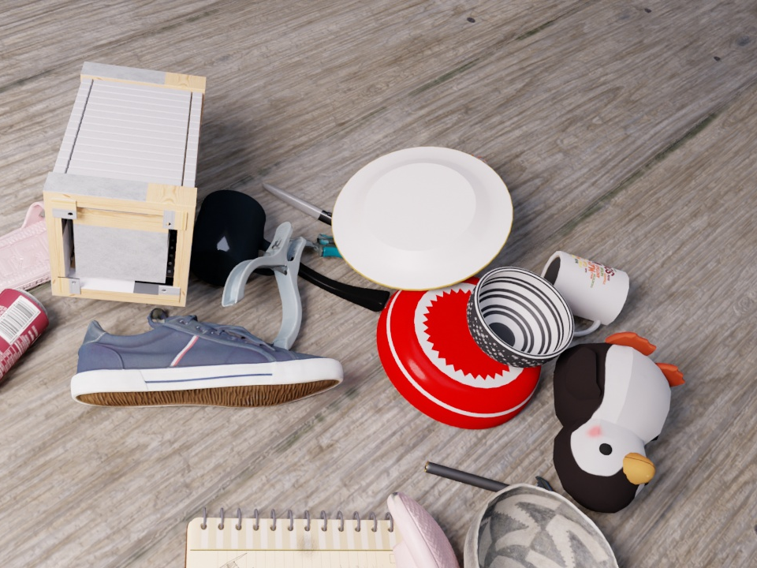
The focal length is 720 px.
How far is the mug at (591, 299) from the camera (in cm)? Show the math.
Edge pixels: (556, 251), (597, 328)
Actual size parallel to the image plane: about 11.6 cm
Size in pixels = sqrt((597 - 556)^2 + (328 - 251)^2) = 87 px
Distance = focal length * actual size / size in pixels = 720 * 11.6 / 87 = 96.0 cm
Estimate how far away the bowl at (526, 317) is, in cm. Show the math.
Edge pixels: (466, 316), (573, 316)
Actual size parallel to the image plane: about 12.4 cm
Size in pixels = 573 - 466 = 107 px
Distance = focal length * actual size / size in pixels = 720 * 12.4 / 107 = 83.4 cm
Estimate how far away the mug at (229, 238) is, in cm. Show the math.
Edge pixels: (222, 189), (222, 286)
Actual size parallel to the image plane: about 12.2 cm
Size in pixels = 286 - 189 = 97 px
Distance = focal length * actual size / size in pixels = 720 * 12.2 / 97 = 90.6 cm
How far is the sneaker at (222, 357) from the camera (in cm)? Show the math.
Edge pixels: (76, 364), (342, 367)
Actual size parallel to the image plane: about 29.6 cm
Size in pixels = sqrt((342 - 76)^2 + (367 - 364)^2) = 266 px
Distance = focal length * actual size / size in pixels = 720 * 29.6 / 266 = 80.1 cm
